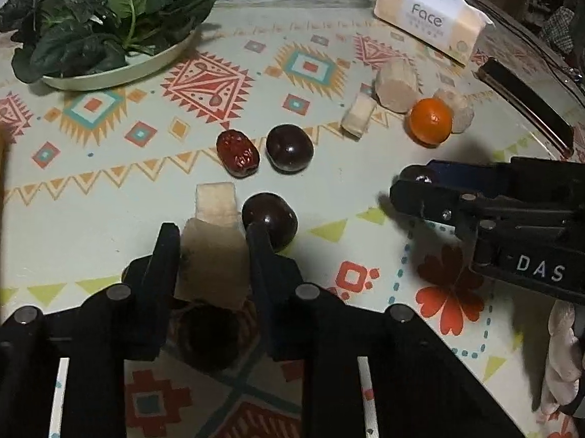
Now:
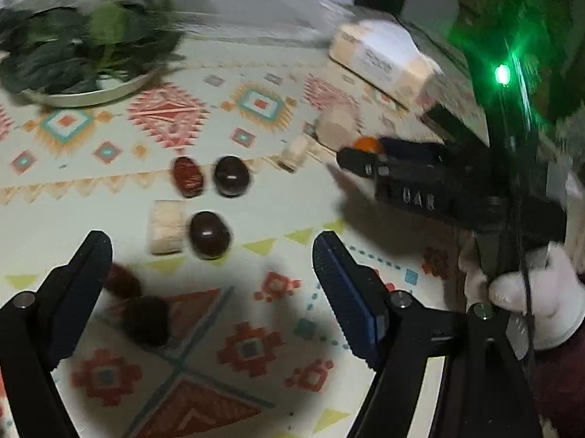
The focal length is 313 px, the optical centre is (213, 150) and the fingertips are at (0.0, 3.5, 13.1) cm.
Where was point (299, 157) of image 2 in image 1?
[364, 122]
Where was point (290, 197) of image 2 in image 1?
[358, 169]
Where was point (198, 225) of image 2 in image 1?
[256, 211]
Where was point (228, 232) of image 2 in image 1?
[292, 216]
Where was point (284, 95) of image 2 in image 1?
[334, 56]
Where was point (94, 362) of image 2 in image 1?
[134, 386]
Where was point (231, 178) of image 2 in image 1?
[289, 150]
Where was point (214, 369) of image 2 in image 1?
[280, 387]
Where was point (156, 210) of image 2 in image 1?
[203, 195]
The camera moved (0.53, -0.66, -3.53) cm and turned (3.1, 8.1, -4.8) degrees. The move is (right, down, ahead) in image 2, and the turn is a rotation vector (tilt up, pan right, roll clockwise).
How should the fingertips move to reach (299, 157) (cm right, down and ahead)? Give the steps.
Same point in image 1: (364, 122)
Lens distortion: too large to triangulate
Depth: about 23.8 cm
Right of the camera: about 6.7 cm
Down from the camera: about 0.5 cm
From the fingertips = (right, down, depth) - fingertips = (6.7, 0.5, 23.8) - (0.0, 3.5, 13.1) = (6.7, -3.0, 10.7) cm
Between the fingers? no
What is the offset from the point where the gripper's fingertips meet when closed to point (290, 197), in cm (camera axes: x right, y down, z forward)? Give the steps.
Same point in image 1: (358, 169)
Lens distortion: too large to triangulate
Depth: about 22.8 cm
Right of the camera: about 5.8 cm
Down from the camera: about 3.5 cm
From the fingertips = (right, down, depth) - fingertips = (5.8, 3.5, 22.8) - (0.0, 3.5, 13.1) = (5.8, 0.0, 9.7) cm
Between the fingers? no
